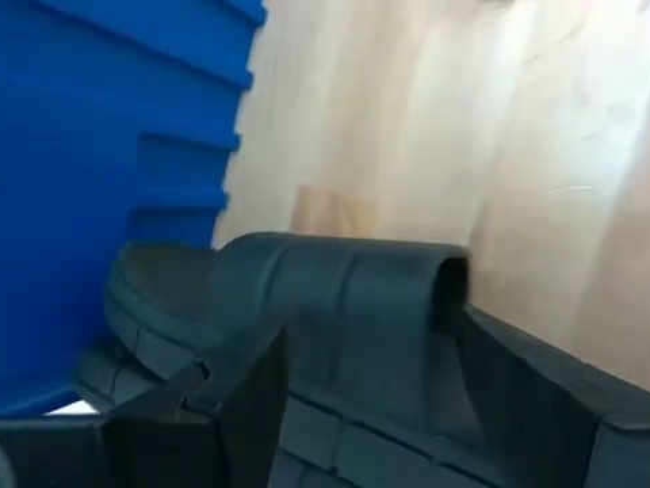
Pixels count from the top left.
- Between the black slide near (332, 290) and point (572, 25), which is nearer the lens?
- The black slide near (332, 290).
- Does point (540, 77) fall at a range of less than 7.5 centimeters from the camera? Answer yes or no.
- No.
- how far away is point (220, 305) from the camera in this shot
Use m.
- 0.137 meters.
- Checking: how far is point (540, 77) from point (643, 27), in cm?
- 3.5 centimeters.
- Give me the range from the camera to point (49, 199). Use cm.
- 15.5 centimeters.
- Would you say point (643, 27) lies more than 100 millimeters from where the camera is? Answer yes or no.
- Yes.
